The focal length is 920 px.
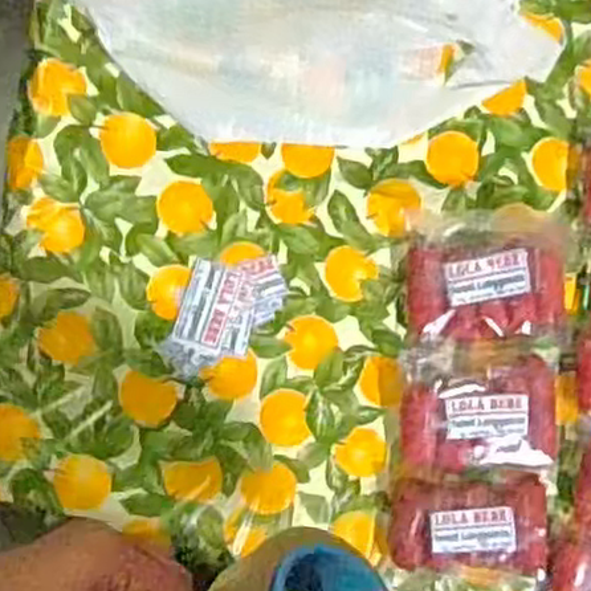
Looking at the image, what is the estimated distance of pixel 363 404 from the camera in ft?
2.536

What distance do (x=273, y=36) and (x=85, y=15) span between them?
0.502 feet

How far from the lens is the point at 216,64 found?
756 mm

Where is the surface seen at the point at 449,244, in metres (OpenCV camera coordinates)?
(0.126, -0.041, 0.760)

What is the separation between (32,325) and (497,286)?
38.2 cm

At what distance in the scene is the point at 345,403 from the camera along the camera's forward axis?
0.772 meters

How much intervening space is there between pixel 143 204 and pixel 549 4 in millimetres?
387

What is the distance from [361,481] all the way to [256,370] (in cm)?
12.8

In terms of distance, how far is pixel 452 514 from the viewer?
0.749m

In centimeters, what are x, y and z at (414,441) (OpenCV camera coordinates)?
(9.7, 12.1, 75.7)

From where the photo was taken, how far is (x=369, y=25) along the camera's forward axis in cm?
77.3

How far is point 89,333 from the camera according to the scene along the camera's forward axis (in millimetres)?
738

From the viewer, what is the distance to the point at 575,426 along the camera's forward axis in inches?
30.86

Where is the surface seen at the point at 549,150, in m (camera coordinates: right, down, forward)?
(0.217, -0.124, 0.804)

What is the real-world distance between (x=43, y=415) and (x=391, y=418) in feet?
0.942

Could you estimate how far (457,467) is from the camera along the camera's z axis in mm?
754

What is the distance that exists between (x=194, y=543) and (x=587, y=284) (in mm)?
398

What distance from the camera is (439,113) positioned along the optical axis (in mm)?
790

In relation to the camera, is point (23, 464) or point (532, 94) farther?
point (532, 94)
